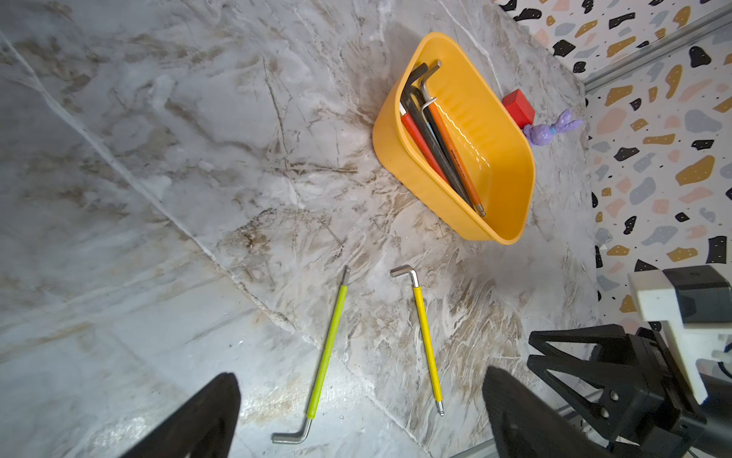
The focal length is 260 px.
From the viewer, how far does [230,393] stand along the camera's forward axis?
0.090m

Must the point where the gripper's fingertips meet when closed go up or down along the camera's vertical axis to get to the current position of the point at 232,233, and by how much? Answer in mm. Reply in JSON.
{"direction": "up", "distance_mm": 55}

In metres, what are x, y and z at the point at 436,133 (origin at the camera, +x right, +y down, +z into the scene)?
(0.103, -0.137, 0.358)

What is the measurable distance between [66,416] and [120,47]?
251 millimetres

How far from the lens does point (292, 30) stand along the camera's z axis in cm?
27.3

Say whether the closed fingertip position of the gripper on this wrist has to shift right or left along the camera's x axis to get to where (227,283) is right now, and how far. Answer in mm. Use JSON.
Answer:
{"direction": "left", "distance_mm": 117}

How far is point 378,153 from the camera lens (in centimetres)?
30.2

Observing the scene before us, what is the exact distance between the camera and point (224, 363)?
8.58 inches

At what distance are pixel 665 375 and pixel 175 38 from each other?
49.1 cm

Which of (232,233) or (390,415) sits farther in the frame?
(390,415)

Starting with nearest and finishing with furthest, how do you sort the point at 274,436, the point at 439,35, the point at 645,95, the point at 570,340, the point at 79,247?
the point at 79,247 → the point at 274,436 → the point at 570,340 → the point at 439,35 → the point at 645,95

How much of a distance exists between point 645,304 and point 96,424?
0.412m

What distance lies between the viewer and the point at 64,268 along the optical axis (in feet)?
0.576

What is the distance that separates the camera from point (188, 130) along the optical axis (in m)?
0.218

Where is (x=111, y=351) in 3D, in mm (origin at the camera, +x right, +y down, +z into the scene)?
(-180, 75, 184)

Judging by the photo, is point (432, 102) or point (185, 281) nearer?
point (185, 281)

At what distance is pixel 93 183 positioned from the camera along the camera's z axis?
0.611ft

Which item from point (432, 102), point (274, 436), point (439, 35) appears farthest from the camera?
point (432, 102)

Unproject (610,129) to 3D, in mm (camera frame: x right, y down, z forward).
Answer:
(629, -259, 651)

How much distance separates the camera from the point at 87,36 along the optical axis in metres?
0.191

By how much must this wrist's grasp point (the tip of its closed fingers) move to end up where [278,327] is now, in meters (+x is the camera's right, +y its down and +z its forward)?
(-0.079, 0.028, 0.147)

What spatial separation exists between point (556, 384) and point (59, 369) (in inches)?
16.04

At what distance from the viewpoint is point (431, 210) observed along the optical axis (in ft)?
1.121

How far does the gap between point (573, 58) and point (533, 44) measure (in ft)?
0.591

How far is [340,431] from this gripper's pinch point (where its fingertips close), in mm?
217

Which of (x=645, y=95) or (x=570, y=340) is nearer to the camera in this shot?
(x=570, y=340)

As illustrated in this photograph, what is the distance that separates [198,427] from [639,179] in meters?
0.897
